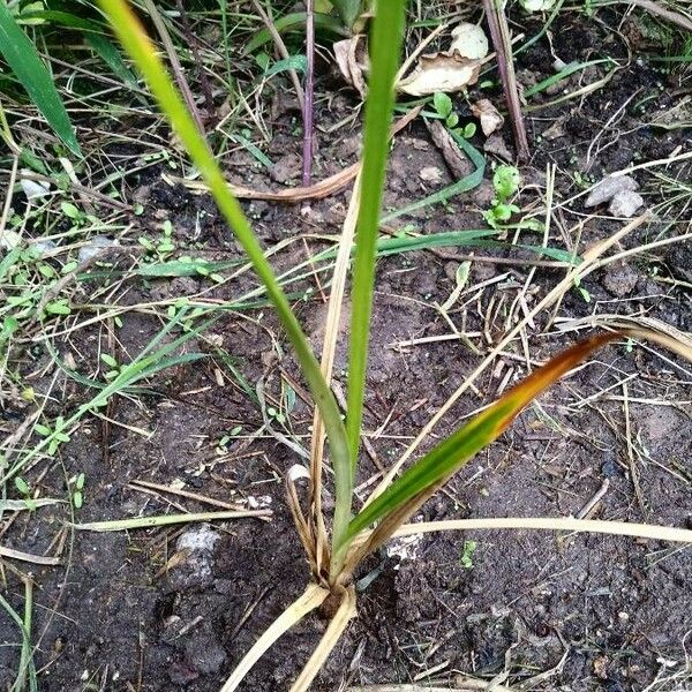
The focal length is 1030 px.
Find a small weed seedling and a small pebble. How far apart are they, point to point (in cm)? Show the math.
Small weed seedling: pixel (503, 196), depth ≈ 72.1 cm
Small pebble: pixel (610, 189), depth ≈ 72.9 cm
Offset in the image plane ≈ 7.7 cm
Depth offset = 72.9 - 72.1 = 0.8 cm
Distance = √(offset in the image plane² + depth offset²) = √(7.7² + 0.8²) = 7.7 cm
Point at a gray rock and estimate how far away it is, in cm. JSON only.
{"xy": [195, 557], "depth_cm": 61.4}
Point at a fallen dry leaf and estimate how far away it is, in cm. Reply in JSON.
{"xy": [441, 74], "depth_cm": 75.9}
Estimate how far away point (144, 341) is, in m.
0.68
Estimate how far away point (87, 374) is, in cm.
66.9
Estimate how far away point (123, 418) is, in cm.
65.5
